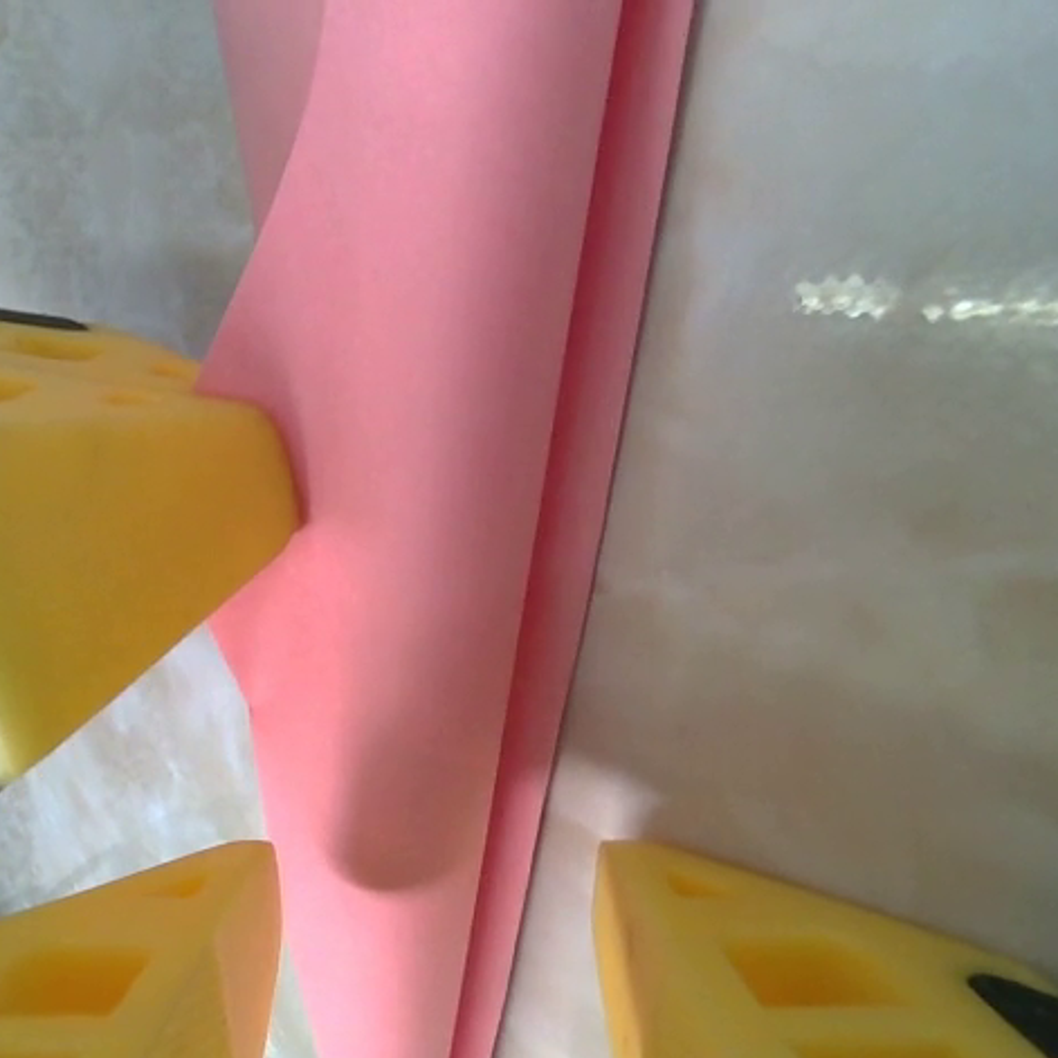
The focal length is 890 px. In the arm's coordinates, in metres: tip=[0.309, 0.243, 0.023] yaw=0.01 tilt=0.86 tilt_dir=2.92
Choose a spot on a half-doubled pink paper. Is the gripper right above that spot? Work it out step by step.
Half-doubled pink paper: pixel (436, 382)
Spot straight below the gripper: (527, 833)
Offset right in the image ≈ -0.005 m
Offset up in the image ≈ 0.051 m
Image right, in the arm's axes = (cos(yaw), sin(yaw)) = (cos(0.01), sin(0.01)) = (1.000, 0.010)
Image up, in the arm's axes = (-sin(yaw), cos(yaw)) = (-0.010, 1.000)
Move = offset right × image right + offset up × image up = -0.005 × (1.000, 0.010) + 0.051 × (-0.010, 1.000) = (-0.006, 0.051) m
New position = tip + move = (0.309, 0.243) + (-0.006, 0.051) = (0.303, 0.294) m
Distance to move = √((-0.006)² + 0.051²) = 0.051 m
Lined up (within 0.02 m)? 0.051 ≥ 0.02, so no
